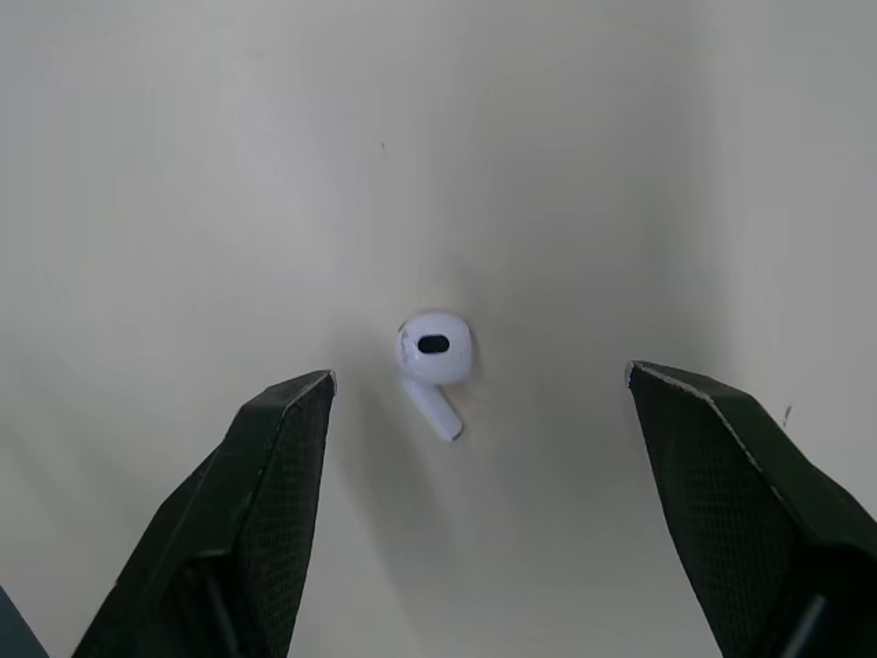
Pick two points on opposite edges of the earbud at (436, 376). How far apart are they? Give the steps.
Actual size ≈ 1.5 cm
Opposite edges: (402, 376), (467, 376)
Apparent size = 467 - 402 = 65 px
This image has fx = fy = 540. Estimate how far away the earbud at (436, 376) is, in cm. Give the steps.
Depth = focal length * actual size / apparent size = 540 * 1.5 / 65 = 12.5 cm
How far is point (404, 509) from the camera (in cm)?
13.6
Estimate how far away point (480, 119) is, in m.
0.11
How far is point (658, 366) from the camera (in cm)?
10.0
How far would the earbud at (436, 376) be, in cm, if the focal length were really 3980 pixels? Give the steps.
Depth = focal length * actual size / apparent size = 3980 * 1.5 / 65 = 91.8 cm
